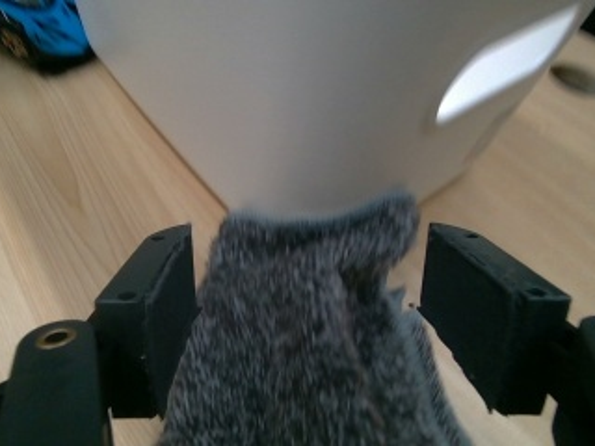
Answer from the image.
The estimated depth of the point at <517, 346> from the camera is 7 centimetres.
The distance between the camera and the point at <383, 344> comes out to 18 centimetres.
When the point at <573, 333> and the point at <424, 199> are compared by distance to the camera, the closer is the point at <573, 333>.
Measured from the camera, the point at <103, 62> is 27 centimetres away.
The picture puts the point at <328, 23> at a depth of 9 centimetres.
